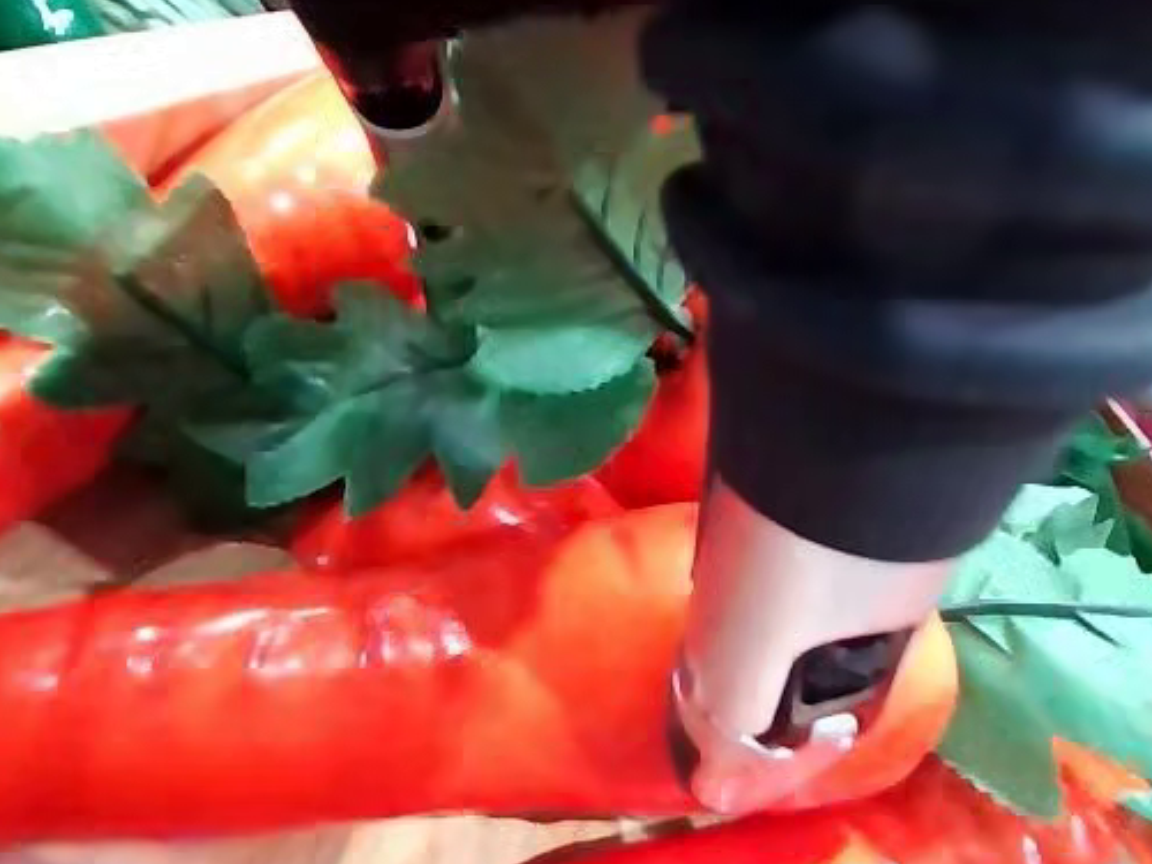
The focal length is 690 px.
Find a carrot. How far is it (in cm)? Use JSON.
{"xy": [496, 676], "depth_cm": 9.4}
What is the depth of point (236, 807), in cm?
8.8
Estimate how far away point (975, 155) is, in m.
0.045
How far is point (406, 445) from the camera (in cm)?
11.1
